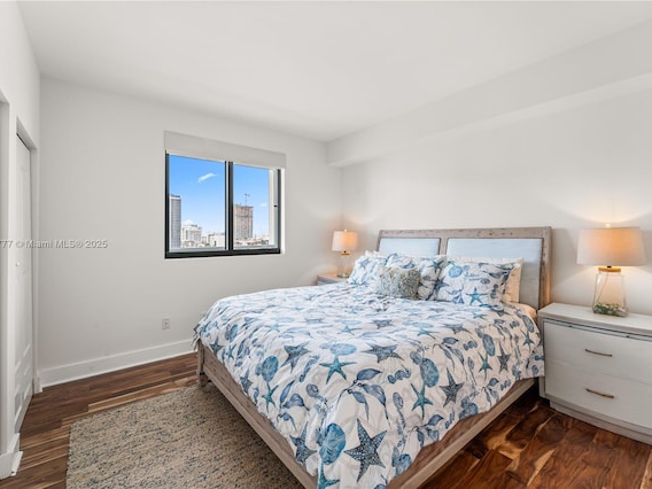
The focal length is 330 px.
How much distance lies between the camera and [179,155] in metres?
3.39

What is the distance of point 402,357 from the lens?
1.49 m

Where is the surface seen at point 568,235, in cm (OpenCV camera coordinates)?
(194, -7, 262)

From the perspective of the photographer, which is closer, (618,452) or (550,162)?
(618,452)

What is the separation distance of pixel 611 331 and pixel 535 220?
1069 millimetres

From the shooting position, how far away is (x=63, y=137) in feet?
9.03

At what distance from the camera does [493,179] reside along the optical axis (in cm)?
309

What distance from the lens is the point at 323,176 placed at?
4500mm

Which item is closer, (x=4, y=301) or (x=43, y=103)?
(x=4, y=301)

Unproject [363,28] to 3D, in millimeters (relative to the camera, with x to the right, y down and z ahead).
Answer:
(237, -1374, 2081)

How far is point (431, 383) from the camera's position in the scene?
1.50 metres

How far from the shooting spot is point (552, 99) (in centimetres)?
243

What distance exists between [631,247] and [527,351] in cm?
93

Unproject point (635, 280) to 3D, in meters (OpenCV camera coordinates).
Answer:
(2.18, 0.26, 2.31)

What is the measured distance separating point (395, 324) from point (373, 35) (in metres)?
1.86

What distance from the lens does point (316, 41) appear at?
2.22 meters

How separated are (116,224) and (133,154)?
26.6 inches

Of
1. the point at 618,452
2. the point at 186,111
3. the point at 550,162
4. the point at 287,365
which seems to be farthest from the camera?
the point at 186,111

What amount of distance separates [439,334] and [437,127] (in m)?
2.18

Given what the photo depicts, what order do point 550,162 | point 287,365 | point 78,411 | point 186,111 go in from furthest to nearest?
point 186,111 → point 550,162 → point 78,411 → point 287,365

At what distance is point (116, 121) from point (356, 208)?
2.84m

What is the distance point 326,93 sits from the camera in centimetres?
301

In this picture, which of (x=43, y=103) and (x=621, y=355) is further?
(x=43, y=103)
